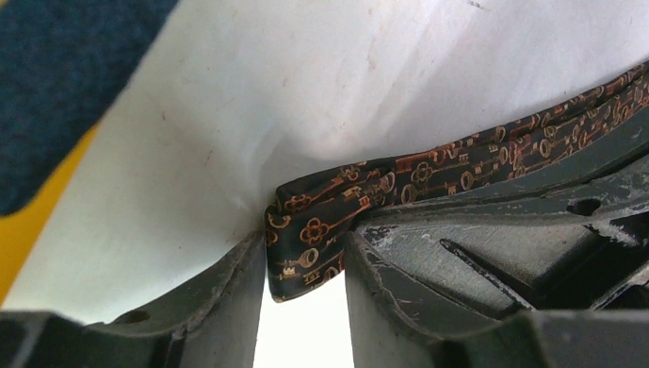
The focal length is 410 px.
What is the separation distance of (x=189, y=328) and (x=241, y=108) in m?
0.08

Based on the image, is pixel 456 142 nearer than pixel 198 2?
No

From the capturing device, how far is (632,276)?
0.433 feet

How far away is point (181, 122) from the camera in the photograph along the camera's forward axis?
12.1cm

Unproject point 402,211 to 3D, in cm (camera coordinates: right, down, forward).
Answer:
(3.0, 1.1, 15.7)

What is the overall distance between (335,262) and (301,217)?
2.5 centimetres

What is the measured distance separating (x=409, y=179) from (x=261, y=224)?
0.07 metres

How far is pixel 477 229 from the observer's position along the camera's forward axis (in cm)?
14.4

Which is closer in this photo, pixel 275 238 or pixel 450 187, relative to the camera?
pixel 275 238

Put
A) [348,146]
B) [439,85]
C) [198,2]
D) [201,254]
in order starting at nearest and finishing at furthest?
[198,2] → [201,254] → [348,146] → [439,85]

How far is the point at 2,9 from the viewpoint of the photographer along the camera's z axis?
35 mm

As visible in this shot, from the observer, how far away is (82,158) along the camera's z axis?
107mm

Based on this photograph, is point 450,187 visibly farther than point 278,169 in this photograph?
Yes

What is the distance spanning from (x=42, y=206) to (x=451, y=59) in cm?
16.9

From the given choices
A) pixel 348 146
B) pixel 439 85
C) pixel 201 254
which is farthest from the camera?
pixel 439 85

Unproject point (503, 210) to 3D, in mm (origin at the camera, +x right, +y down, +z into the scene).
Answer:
(60, 9, 140)

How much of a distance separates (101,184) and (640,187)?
0.525ft

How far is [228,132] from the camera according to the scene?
13.1 centimetres

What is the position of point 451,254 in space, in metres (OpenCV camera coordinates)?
(0.046, 0.026, 0.149)

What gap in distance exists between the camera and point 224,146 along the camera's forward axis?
132mm

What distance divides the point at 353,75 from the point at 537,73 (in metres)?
0.14

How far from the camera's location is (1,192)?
3.0cm

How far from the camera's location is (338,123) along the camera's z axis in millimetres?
159
